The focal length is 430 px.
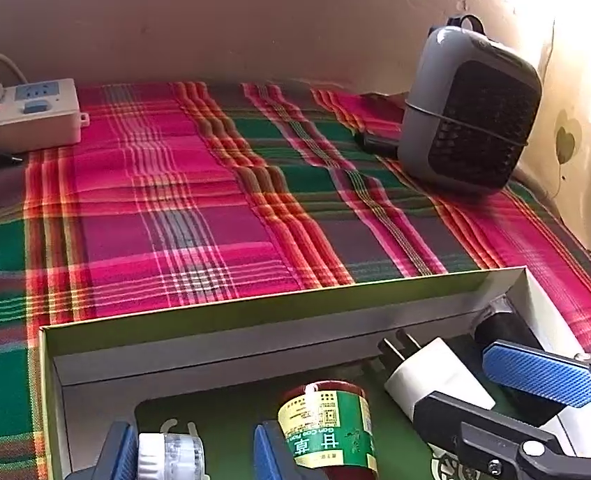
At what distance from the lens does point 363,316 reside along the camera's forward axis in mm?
177

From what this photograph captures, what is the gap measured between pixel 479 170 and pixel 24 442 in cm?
35.5

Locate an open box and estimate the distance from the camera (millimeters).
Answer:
(263, 307), 149 millimeters

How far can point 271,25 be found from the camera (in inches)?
15.49

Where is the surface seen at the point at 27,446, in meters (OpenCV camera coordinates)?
(-0.088, 0.067, 0.110)

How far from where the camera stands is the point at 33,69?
31.1 centimetres

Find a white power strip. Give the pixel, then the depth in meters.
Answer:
(31, 121), 0.235 meters

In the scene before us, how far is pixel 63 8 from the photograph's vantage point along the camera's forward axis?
0.969ft

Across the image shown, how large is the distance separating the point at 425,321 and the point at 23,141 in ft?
0.862

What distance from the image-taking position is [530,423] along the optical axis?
17.6cm

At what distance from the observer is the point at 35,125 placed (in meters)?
0.238

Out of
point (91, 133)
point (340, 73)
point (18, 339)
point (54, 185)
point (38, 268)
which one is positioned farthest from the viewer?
point (340, 73)

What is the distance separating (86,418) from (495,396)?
186 mm

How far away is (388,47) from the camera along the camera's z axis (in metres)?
0.458

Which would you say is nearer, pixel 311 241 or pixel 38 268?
pixel 38 268

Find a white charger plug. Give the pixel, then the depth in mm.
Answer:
(437, 377), 161 mm

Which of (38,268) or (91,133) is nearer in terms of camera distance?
(38,268)

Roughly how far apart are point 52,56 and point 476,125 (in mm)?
354

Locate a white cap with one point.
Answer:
[169,478]

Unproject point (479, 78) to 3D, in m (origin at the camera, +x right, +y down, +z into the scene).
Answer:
(0.143, -0.124, 0.288)

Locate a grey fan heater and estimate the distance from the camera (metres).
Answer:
[465,115], 0.305 metres

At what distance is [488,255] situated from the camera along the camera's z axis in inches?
11.55
